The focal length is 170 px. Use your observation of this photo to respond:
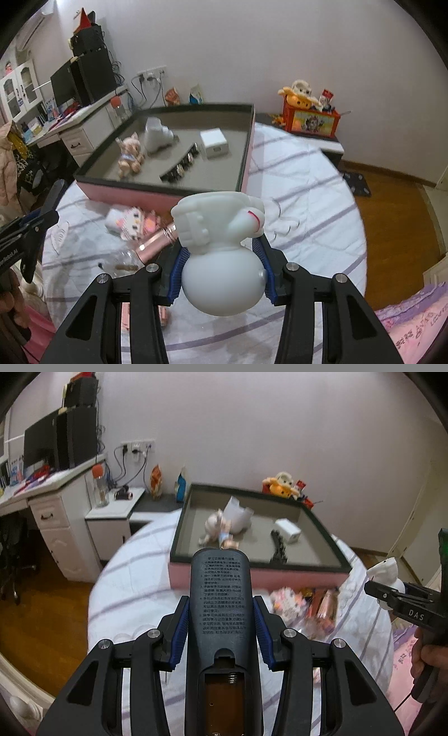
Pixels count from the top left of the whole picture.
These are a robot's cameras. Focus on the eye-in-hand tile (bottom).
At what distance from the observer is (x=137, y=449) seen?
2.903 ft

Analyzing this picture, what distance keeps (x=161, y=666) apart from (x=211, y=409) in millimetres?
1197

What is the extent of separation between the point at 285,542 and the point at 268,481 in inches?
31.43

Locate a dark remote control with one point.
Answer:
(220,596)

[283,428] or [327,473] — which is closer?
[283,428]

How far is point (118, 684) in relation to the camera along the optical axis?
0.052m

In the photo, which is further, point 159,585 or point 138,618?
point 159,585

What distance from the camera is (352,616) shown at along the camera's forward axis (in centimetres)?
21.8

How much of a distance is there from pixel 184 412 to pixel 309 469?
3.276ft

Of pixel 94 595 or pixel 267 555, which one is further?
pixel 267 555

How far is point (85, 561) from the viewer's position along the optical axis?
0.836 metres

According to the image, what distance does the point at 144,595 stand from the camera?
20.3cm

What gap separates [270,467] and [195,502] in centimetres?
96.8

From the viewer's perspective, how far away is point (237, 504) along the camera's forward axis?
31.8 centimetres

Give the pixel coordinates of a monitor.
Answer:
(42, 445)

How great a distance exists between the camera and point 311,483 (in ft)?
3.835

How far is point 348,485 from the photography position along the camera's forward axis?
1.169 metres

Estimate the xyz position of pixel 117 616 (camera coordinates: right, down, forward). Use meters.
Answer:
(-0.124, 0.074, 0.173)

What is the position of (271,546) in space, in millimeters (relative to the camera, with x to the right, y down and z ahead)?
(98, -17, 317)
